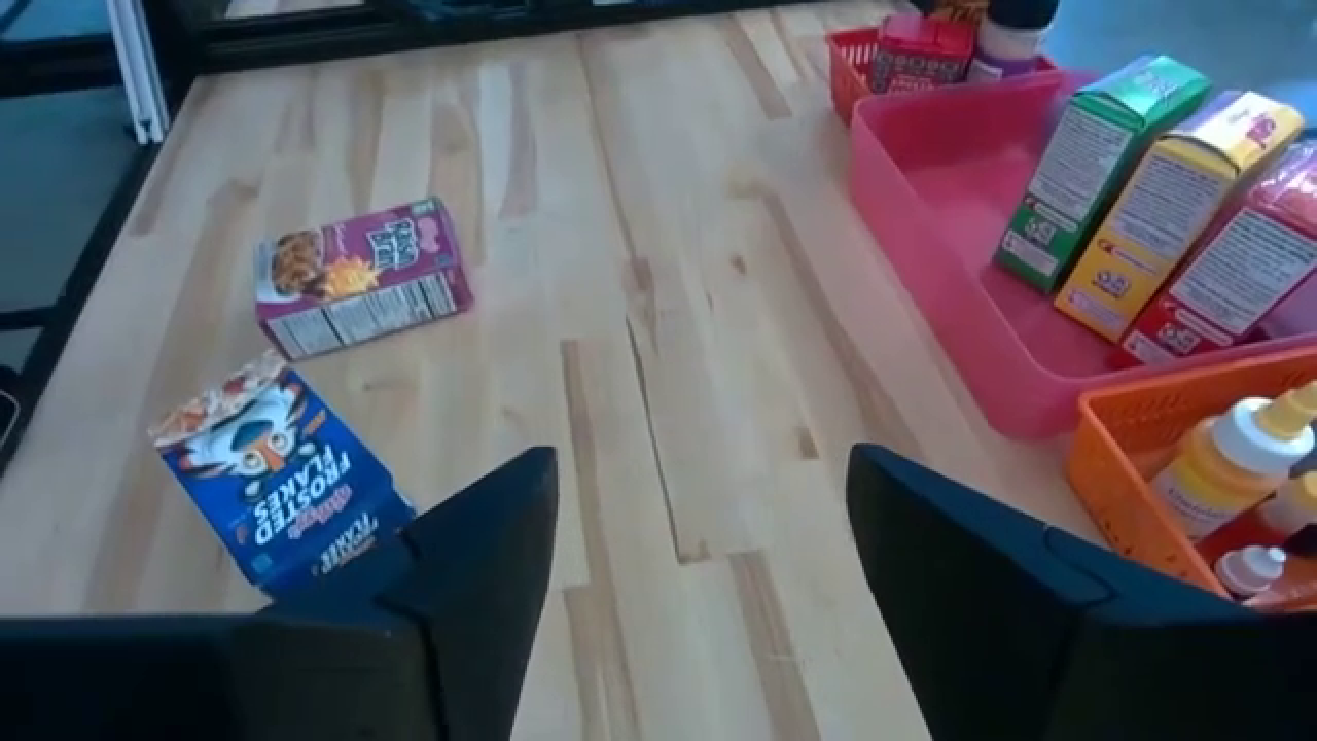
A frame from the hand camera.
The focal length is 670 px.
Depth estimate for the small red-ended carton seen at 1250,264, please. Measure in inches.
I'd estimate 12.2in.
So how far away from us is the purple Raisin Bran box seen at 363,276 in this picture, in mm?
It's about 404mm away.
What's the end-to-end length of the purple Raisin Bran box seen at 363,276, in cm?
It comes to about 11.8cm.
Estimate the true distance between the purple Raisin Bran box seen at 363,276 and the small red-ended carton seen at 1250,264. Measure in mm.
465mm or so.
